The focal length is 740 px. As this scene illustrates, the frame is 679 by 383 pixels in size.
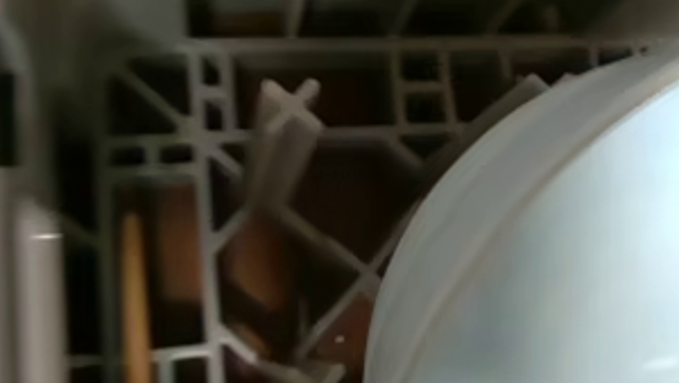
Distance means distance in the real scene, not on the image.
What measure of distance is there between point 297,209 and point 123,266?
0.178 feet

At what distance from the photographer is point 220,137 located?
21.1 centimetres

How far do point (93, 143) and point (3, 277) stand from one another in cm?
8.5

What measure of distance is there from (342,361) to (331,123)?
7.2 centimetres

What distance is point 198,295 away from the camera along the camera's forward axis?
209 mm

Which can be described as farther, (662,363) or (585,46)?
(585,46)

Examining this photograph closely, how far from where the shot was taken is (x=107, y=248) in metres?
0.200

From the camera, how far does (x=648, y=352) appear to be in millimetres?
147

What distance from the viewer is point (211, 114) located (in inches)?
8.51

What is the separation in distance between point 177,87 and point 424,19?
7.6cm

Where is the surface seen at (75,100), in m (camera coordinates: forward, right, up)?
(0.185, -0.066, 0.022)

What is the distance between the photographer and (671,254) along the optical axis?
0.471ft

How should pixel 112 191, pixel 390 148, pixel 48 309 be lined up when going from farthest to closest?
pixel 390 148
pixel 112 191
pixel 48 309

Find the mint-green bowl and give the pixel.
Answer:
(648, 252)

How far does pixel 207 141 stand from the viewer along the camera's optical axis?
210 mm

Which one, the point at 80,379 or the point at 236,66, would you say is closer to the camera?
the point at 80,379

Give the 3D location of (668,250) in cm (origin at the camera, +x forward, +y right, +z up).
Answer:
(14.3, 6.5, -1.2)

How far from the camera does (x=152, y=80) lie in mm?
214
